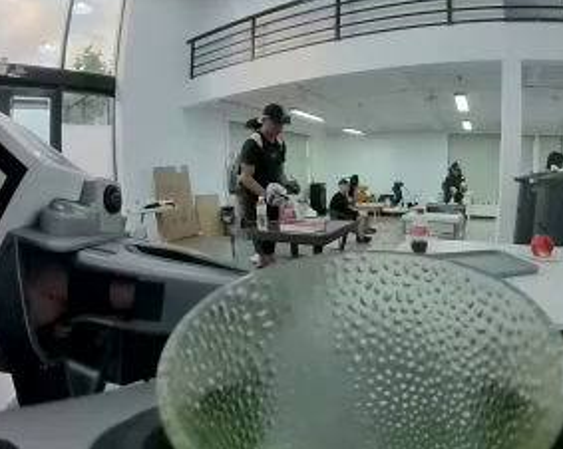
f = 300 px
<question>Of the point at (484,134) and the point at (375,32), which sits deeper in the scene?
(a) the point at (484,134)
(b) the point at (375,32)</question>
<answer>(a)</answer>
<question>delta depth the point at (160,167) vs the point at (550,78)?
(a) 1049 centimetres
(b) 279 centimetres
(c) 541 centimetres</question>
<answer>(b)</answer>
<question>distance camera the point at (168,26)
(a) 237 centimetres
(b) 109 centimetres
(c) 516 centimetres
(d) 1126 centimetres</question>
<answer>(c)</answer>
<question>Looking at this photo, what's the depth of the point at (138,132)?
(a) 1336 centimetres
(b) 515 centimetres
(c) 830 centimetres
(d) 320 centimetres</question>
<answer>(b)</answer>
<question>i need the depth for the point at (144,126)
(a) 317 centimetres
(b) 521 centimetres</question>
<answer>(b)</answer>
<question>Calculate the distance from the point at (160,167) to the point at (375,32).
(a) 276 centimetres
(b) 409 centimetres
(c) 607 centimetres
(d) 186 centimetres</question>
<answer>(b)</answer>
